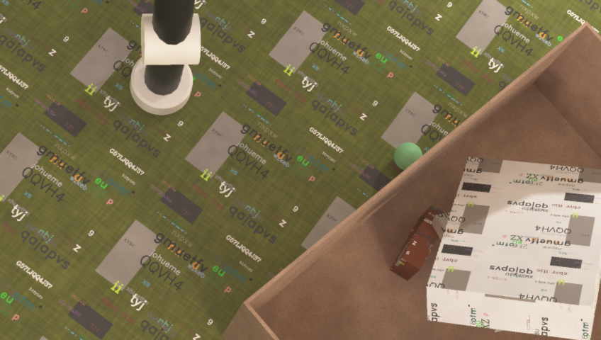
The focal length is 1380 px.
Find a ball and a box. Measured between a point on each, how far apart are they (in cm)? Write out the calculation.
Ball: pixel (407, 155), depth: about 191.6 cm
Box: pixel (417, 246), depth: about 184.2 cm
Gap in the image plane: about 12.2 cm
Depth gap = 191.6 - 184.2 = 7.4 cm
Distance = sqrt(gap in the image plane^2 + depth gap^2) = sqrt(12.2^2 + 7.4^2) = 14.3 cm
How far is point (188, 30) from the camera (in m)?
1.721
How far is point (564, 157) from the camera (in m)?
1.995
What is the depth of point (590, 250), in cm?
170.8
